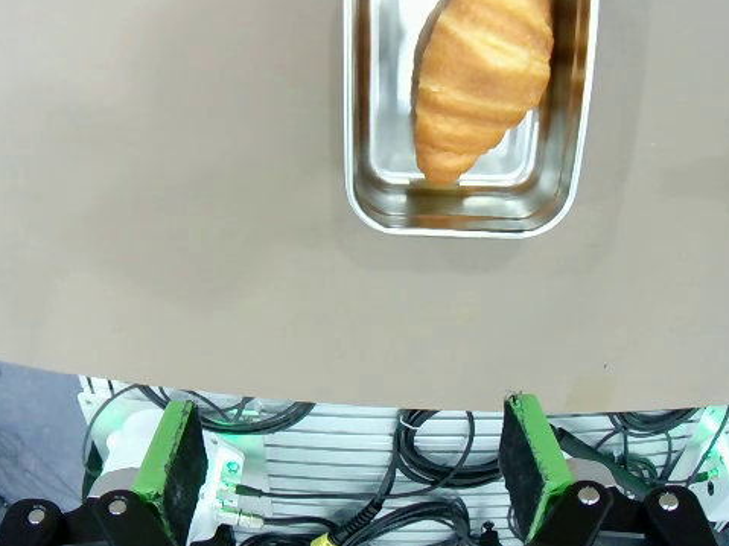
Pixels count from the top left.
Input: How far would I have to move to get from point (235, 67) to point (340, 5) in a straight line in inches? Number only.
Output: 2.9
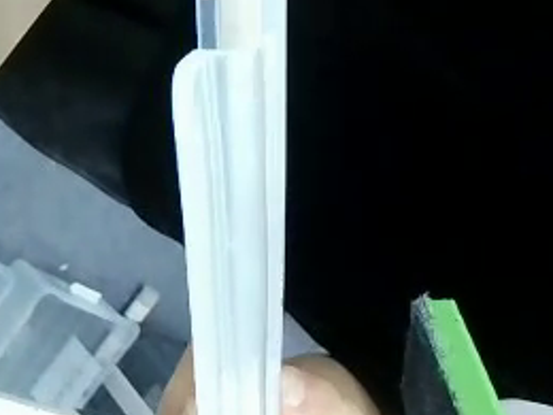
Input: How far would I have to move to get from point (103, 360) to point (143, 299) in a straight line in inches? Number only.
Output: 8.3
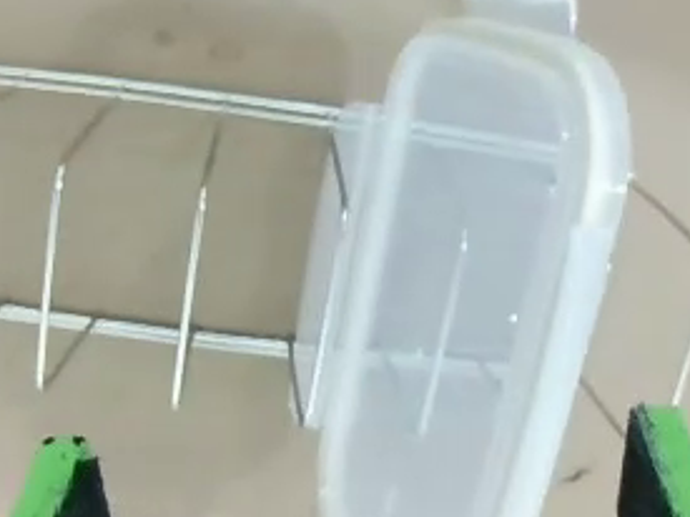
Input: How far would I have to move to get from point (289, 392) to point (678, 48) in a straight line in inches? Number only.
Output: 7.9
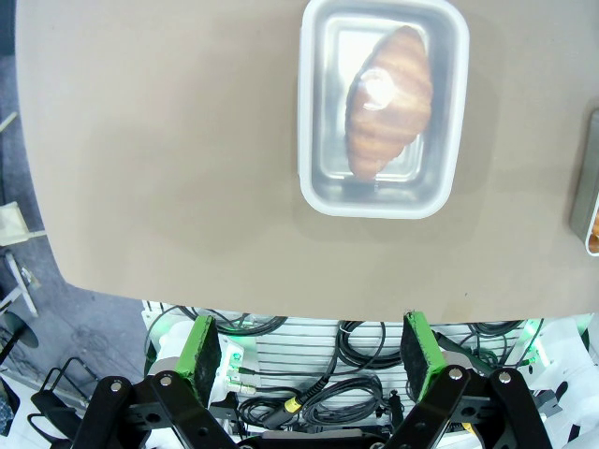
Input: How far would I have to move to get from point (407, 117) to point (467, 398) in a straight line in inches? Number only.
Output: 9.1
